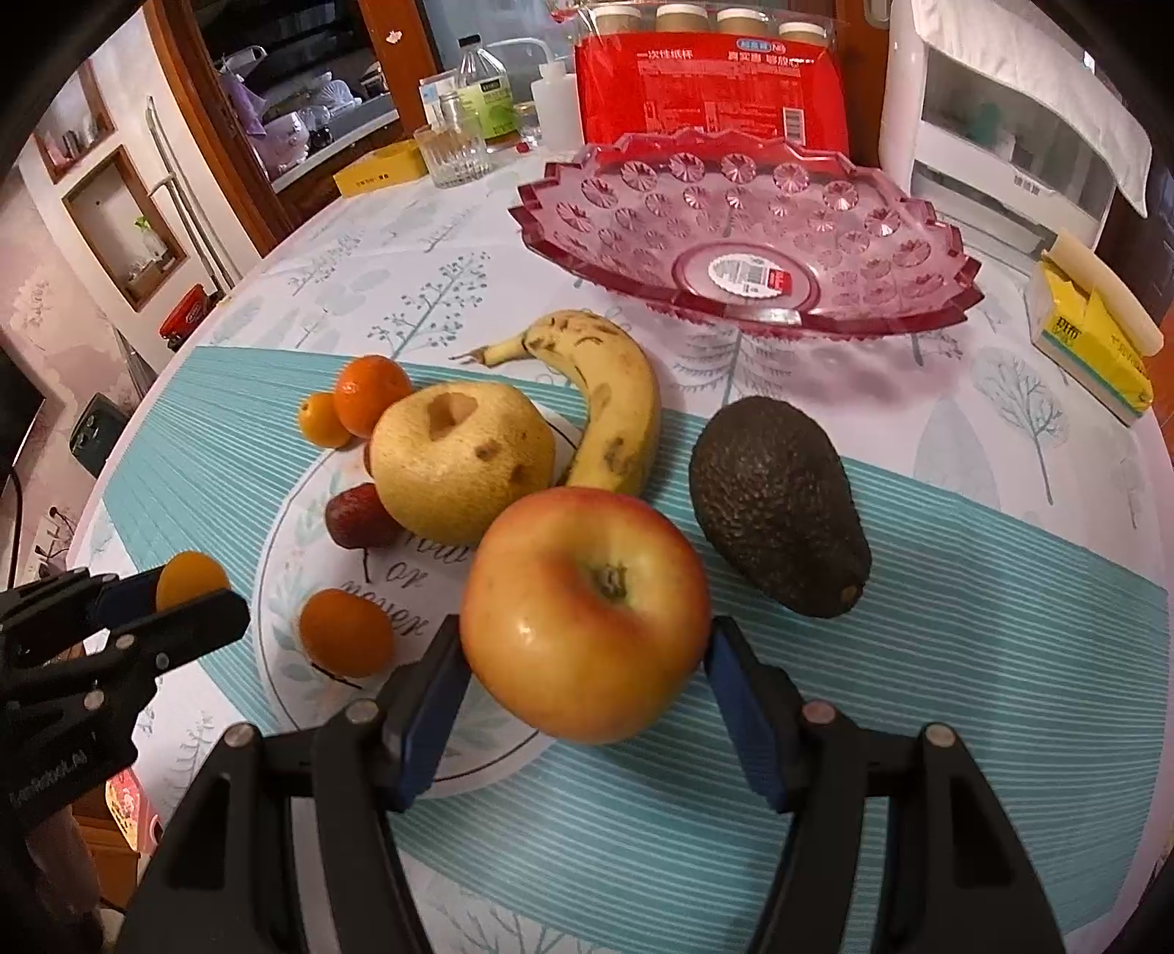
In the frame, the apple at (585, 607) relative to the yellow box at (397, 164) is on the right.
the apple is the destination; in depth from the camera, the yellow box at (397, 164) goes closer
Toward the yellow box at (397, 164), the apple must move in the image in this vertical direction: up.
